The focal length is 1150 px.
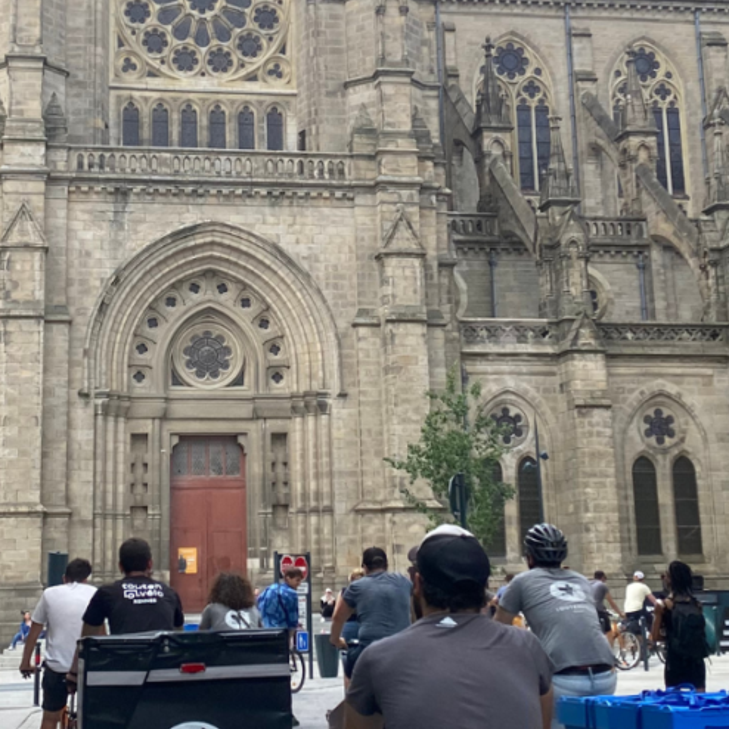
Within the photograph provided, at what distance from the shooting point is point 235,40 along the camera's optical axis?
32358mm

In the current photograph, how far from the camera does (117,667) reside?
4.44 m

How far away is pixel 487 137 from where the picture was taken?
1436 inches

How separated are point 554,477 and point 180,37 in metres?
15.6

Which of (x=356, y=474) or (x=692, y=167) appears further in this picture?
(x=692, y=167)

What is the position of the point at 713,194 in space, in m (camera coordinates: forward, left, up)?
(35.23, -10.23, 4.92)

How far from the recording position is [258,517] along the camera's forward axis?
28145 millimetres

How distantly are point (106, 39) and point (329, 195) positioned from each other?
7.56m

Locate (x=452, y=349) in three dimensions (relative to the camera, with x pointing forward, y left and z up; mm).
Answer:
(30180, -2251, 355)

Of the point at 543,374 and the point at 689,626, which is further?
the point at 543,374

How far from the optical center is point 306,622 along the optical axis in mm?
22849

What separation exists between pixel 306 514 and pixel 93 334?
6.72 m

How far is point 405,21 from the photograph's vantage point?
30.7 meters

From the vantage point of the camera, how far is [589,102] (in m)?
39.5

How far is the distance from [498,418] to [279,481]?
20.6 ft

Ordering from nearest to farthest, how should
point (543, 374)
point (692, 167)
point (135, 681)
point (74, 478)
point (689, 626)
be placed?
point (135, 681), point (689, 626), point (74, 478), point (543, 374), point (692, 167)

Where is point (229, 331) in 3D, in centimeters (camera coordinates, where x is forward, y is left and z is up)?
(2922, 345, 81)

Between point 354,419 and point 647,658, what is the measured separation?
10629 millimetres

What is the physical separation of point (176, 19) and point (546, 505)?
16.5 metres

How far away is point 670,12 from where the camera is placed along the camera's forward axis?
4317 cm

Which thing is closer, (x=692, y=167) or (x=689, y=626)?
(x=689, y=626)

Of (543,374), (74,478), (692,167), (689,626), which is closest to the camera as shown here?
(689,626)

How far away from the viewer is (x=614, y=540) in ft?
96.7
